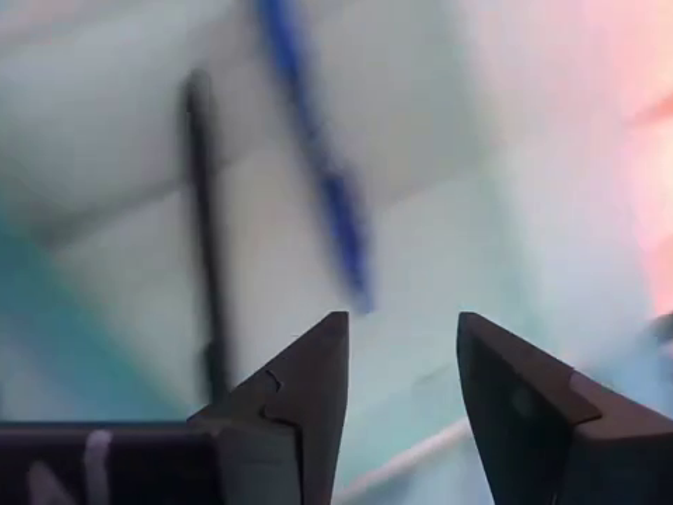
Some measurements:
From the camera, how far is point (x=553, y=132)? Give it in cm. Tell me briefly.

I'd say 19.2 centimetres.

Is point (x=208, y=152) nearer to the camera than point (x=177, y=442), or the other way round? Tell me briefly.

Going with point (x=177, y=442).

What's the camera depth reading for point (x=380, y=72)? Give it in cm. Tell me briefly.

That's 16.7 centimetres.

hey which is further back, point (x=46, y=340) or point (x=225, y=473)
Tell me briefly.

That's point (x=46, y=340).

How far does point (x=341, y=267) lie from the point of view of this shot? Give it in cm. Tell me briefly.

I'd say 19.3 centimetres.

